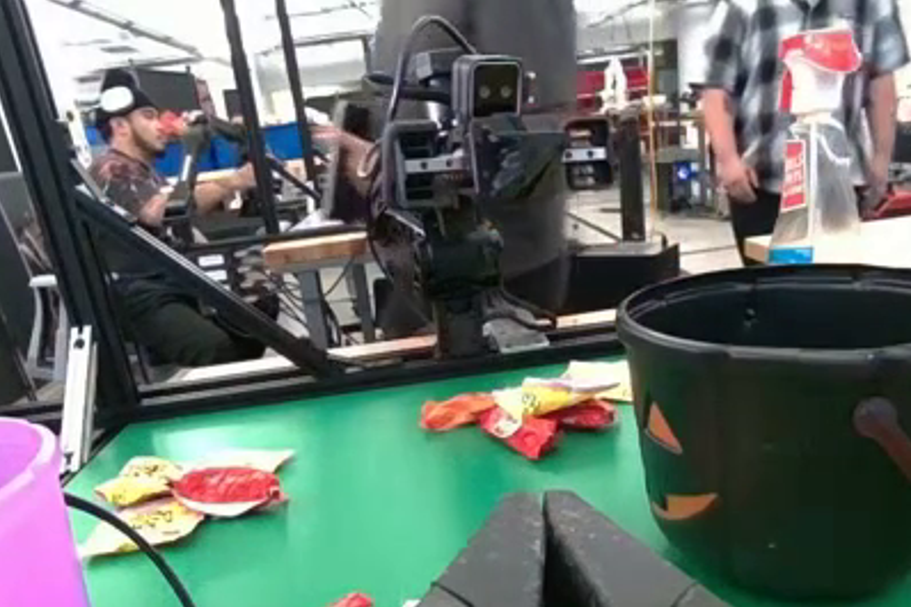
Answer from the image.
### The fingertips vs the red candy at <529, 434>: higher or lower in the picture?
Lower

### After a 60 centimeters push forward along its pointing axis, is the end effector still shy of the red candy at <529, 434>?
No

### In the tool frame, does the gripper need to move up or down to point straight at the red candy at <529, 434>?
Down

